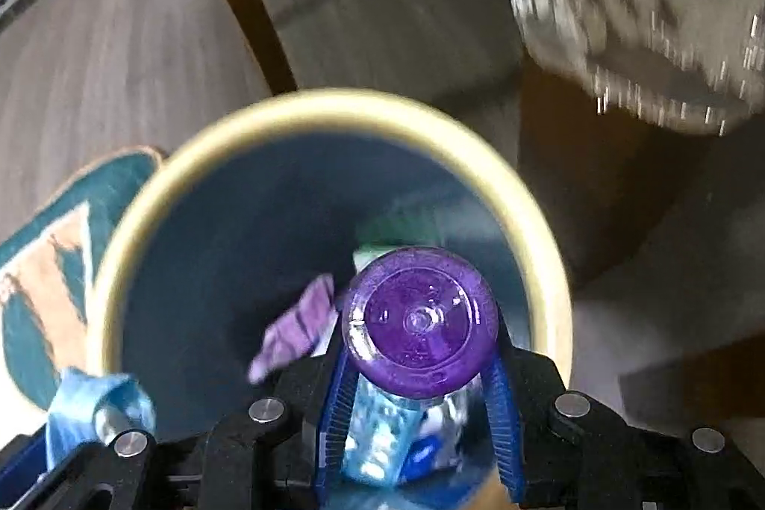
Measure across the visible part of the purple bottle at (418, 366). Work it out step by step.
Real size ≈ 2.6 cm
Edges: (356, 367), (483, 366)
Apparent size = √((483 − 356)² + (367 − 366)²) = 127 px
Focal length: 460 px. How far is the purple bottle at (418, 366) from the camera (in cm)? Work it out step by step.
Distance = focal length × real size / apparent size = 460 × 2.6 / 127 = 9.4 cm
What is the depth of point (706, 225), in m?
0.448
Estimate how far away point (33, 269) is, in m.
0.272
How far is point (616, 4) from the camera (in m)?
0.135
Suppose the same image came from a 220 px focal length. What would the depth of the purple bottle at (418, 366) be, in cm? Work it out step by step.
Distance = focal length × real size / apparent size = 220 × 2.6 / 127 = 4.5 cm
